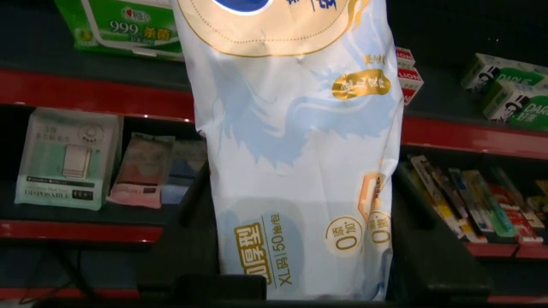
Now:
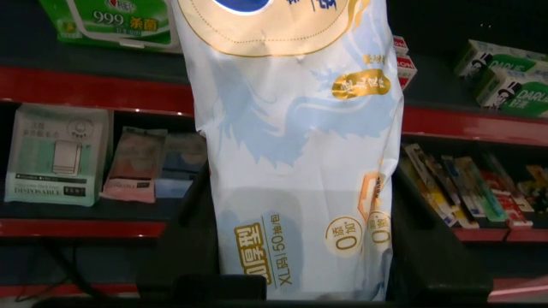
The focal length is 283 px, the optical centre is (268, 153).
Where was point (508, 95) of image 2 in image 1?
[515, 108]
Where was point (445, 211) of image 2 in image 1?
[452, 225]
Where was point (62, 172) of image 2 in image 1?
[71, 176]
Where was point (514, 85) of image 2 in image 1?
[521, 99]
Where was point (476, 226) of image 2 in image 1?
[484, 240]
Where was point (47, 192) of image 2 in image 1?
[56, 196]
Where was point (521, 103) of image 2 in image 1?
[529, 117]
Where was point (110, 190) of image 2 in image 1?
[117, 195]
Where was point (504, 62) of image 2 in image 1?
[512, 76]
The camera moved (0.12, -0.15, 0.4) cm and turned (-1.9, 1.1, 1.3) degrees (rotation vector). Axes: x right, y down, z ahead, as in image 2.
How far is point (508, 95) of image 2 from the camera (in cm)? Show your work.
Match in image 1: (515, 108)
Lens distortion: small
Corrected for the turn = (515, 108) rotated by (1.9, -1.1, -1.3) degrees = (506, 94)
Shift in x = 506 - 508 = -2 px, too small to triangulate
Depth ≈ 40.3 cm
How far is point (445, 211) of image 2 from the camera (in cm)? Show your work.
Match in image 1: (452, 225)
Lens distortion: small
Corrected for the turn = (452, 225) rotated by (1.9, -1.1, -1.3) degrees = (444, 210)
Shift in x = 444 - 445 = -1 px, too small to triangulate
Depth ≈ 77.6 cm
